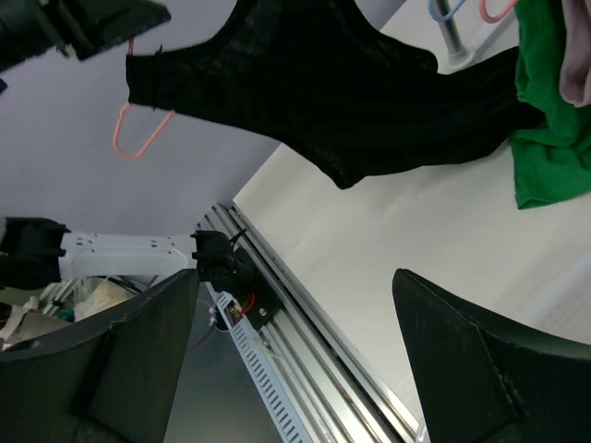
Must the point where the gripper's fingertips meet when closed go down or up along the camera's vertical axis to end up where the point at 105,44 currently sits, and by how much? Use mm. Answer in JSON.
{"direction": "up", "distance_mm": 195}

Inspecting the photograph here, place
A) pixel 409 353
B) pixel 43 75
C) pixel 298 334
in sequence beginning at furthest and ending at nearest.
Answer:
pixel 43 75 → pixel 298 334 → pixel 409 353

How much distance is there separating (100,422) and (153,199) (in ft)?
2.796

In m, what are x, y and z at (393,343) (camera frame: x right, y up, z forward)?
(0.129, -0.161, 0.490)

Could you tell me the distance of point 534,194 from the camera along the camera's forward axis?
457mm

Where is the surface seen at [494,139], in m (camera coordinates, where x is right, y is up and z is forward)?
(0.280, 0.123, 0.515)

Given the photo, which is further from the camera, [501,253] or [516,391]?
[501,253]

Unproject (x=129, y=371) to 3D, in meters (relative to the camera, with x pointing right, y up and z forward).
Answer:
(-0.041, -0.035, 0.087)

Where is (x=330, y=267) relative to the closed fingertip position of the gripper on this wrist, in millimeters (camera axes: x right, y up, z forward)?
(55, -52, 470)

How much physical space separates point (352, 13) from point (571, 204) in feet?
1.139

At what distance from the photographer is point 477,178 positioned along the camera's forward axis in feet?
1.738

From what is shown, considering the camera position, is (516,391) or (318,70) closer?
(516,391)

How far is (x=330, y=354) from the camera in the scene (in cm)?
54.1

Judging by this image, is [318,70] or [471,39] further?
[471,39]

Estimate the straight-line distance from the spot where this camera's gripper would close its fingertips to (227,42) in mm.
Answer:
324

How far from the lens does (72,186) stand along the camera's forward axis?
2.505ft

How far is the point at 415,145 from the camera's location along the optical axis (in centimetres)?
50.6

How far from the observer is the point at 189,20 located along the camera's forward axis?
71.7 centimetres

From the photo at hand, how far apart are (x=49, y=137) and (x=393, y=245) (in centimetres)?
68.1

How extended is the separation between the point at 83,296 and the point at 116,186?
350 millimetres

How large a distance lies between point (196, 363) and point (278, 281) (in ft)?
0.756

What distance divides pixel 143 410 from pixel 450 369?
0.081m

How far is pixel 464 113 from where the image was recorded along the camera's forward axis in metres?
0.493

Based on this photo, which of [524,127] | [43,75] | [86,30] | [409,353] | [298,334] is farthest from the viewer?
[43,75]

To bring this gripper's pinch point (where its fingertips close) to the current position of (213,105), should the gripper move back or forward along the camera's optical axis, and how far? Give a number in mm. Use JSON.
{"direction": "forward", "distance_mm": 267}

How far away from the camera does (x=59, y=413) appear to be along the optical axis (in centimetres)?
6.3

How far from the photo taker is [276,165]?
2.829 feet
